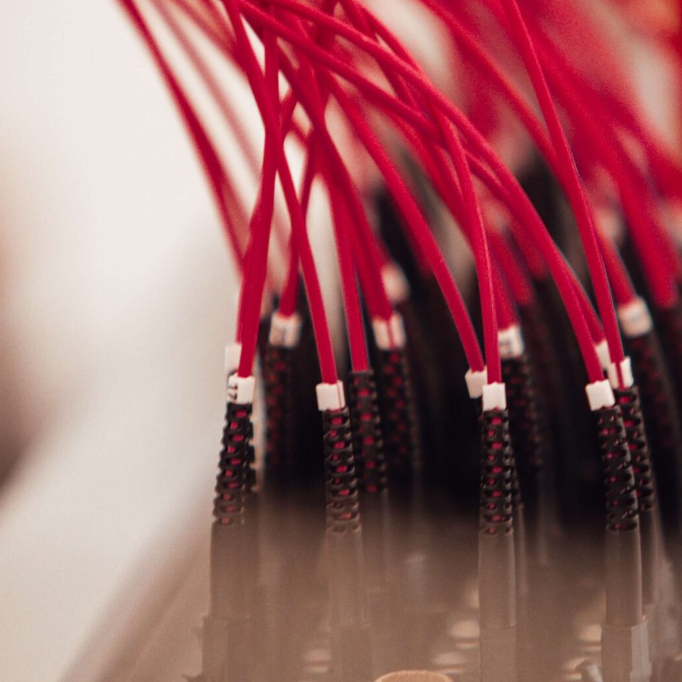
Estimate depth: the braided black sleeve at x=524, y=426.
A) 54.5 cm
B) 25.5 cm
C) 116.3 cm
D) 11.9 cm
B) 25.5 cm
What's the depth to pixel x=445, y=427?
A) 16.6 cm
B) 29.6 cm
B) 29.6 cm
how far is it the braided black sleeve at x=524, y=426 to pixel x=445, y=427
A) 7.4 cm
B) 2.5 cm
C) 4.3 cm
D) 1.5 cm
C) 4.3 cm
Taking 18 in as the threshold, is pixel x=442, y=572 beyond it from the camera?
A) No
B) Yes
A) No
